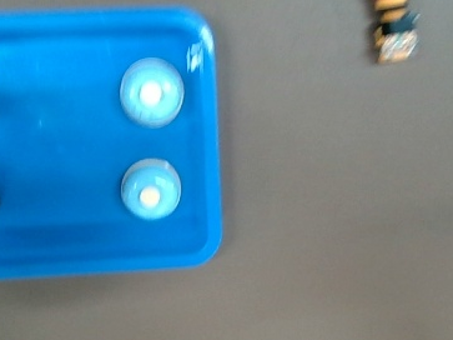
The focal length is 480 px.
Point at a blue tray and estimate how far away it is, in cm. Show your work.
Location: (56, 143)
Opposite edges: (35, 12), (46, 275)
Apparent span = √((46 − 35)² + (275 − 12)²) = 263 px
Real span ≈ 26.4 cm
Depth = focal length × real span / apparent span = 480 × 26.4 / 263 = 48.2 cm
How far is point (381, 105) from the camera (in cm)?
52.6
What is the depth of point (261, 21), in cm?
49.2
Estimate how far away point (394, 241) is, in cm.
57.1
